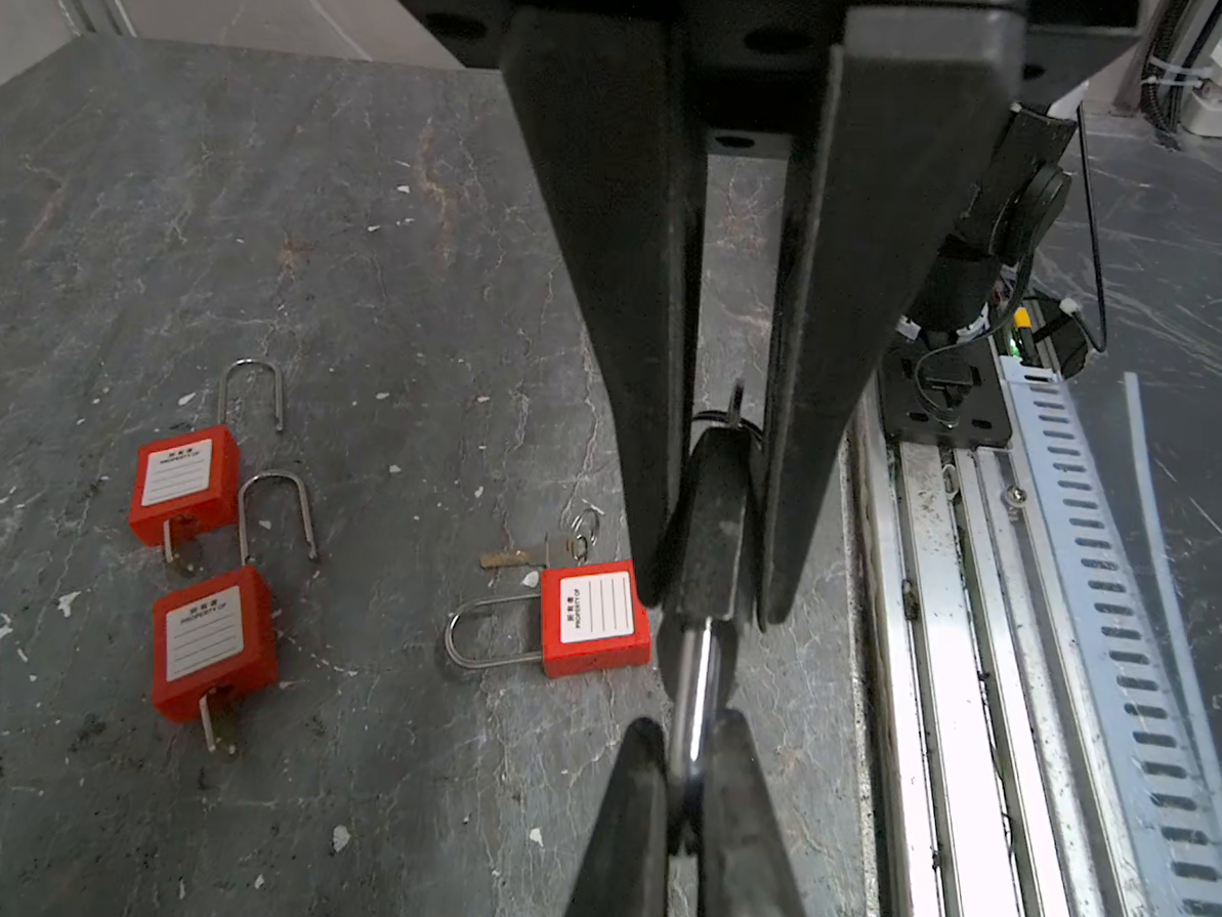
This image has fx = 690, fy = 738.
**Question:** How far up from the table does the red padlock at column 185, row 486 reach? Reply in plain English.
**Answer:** I'd say 21 mm.

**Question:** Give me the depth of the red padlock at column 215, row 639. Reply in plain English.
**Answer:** Maybe 279 mm.

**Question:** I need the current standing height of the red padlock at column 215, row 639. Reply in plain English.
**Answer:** Its top is 21 mm up.

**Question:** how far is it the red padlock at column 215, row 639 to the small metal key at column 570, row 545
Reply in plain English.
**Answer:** I get 147 mm.

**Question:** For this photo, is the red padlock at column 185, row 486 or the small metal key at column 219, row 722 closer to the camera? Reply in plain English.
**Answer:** The small metal key is nearer the lens.

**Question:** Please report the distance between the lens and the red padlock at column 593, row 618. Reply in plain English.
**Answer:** Around 293 mm.

